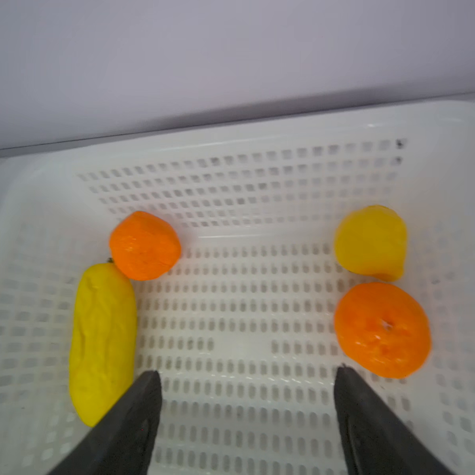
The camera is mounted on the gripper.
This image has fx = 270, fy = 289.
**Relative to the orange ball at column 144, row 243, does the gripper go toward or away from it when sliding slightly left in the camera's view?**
toward

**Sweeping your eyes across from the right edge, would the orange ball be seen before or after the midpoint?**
after

